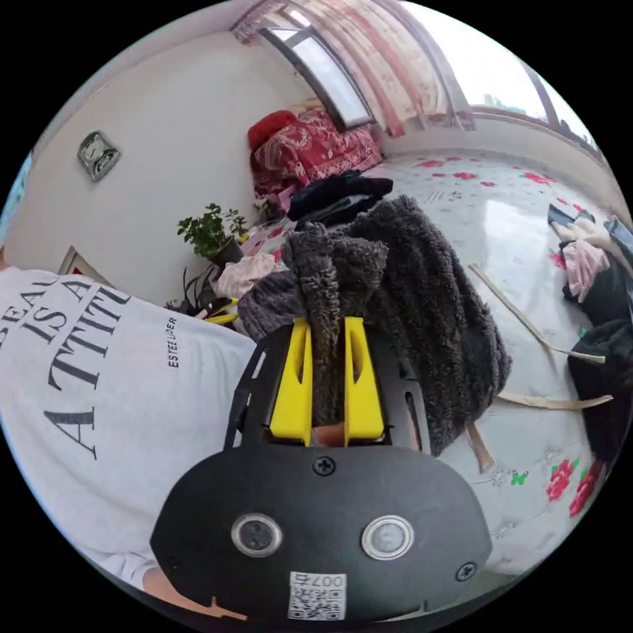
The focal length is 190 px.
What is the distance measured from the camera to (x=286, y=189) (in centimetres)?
113.6

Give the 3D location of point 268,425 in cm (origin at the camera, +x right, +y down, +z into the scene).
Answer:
(-1.9, 3.9, 6.1)

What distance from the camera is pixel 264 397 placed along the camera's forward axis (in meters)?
0.070

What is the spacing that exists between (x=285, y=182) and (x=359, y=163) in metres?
0.660

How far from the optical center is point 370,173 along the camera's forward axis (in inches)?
46.43

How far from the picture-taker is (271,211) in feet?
4.384

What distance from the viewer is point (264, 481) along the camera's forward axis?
40 millimetres

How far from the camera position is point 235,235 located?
111.1cm

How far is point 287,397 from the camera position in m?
0.070

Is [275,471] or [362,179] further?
[362,179]

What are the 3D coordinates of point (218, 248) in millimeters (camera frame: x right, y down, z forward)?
(-629, -456, 1008)

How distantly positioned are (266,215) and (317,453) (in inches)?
65.16

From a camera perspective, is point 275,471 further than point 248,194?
No

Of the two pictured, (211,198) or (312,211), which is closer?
(312,211)

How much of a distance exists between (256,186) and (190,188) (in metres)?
0.584

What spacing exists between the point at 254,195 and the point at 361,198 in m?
1.168

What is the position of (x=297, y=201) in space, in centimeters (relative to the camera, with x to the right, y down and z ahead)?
(-11.5, -62.3, 83.9)

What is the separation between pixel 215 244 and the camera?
1002mm

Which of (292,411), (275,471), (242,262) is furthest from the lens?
(242,262)

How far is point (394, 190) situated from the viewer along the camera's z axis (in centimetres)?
82.4

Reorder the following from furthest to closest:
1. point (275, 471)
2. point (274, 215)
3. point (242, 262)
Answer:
point (274, 215)
point (242, 262)
point (275, 471)

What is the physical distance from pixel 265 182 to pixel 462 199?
1.507 meters

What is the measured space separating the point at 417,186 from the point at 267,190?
3.976ft
